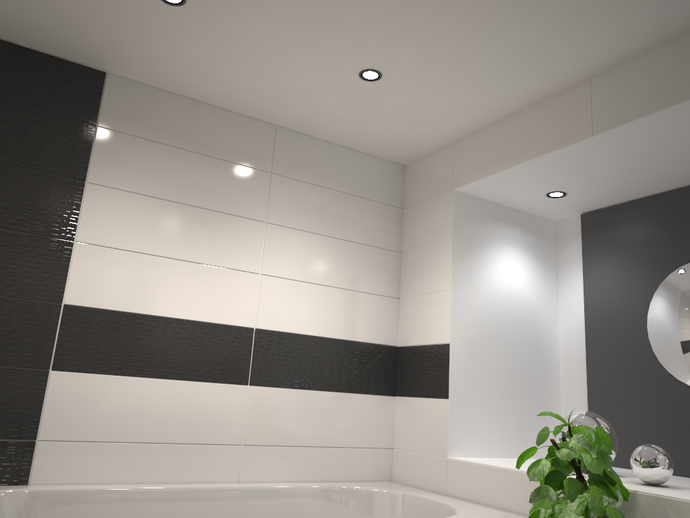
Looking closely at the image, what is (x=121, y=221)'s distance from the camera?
277 centimetres

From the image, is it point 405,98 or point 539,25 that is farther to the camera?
point 405,98

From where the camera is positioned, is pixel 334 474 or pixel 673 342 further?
pixel 334 474

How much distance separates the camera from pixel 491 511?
2515mm

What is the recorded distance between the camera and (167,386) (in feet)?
8.99

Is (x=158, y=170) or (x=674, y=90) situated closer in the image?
(x=674, y=90)

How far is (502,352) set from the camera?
3.27 metres

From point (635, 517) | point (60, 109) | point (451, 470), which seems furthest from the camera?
point (451, 470)

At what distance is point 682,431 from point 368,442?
1.54 metres

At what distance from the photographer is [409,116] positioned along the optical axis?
3103mm

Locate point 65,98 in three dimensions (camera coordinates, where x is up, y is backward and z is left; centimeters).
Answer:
(64, -274, 128)

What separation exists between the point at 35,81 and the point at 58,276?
89cm

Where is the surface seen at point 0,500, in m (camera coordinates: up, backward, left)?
(-0.97, -2.23, 1.28)

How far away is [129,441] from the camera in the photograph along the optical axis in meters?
2.61

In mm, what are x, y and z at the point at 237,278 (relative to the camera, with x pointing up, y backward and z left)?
(-200, -3019, 543)

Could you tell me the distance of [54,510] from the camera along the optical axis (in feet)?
7.65

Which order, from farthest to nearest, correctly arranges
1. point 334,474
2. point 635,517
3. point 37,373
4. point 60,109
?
point 334,474, point 60,109, point 37,373, point 635,517

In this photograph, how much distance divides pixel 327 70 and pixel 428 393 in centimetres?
172

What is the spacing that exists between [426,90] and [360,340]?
139 centimetres

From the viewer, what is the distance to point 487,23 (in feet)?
7.59

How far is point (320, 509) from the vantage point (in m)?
2.91

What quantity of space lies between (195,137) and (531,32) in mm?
1678

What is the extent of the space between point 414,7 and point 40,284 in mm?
1910
